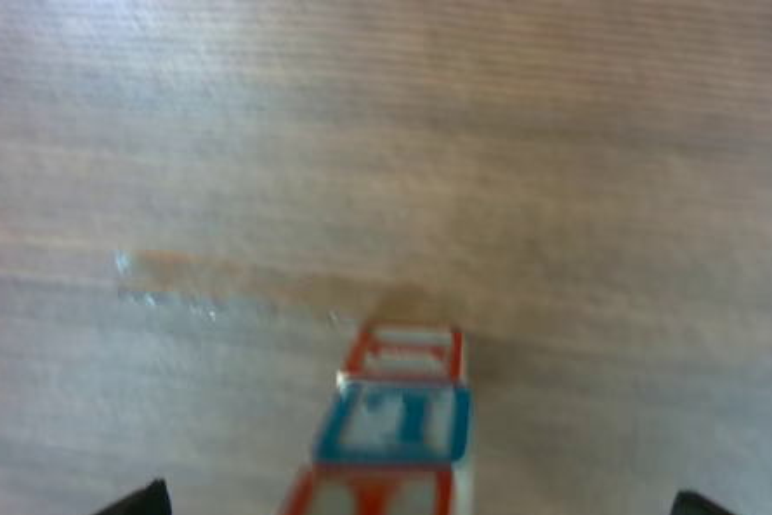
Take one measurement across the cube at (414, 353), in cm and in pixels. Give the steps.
Actual size: about 3.0 cm
Edge pixels: (349, 352), (466, 354)
Size in the image = sqrt((466 - 349)^2 + (354 - 352)^2) = 117 px
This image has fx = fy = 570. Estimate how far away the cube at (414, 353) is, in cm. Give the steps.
Depth = focal length * actual size / size in the image = 570 * 3.0 / 117 = 14.6 cm
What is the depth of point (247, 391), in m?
0.177
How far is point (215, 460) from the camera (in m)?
0.191
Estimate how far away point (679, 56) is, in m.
0.125
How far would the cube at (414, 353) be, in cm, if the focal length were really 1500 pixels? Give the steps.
Depth = focal length * actual size / size in the image = 1500 * 3.0 / 117 = 38.5 cm
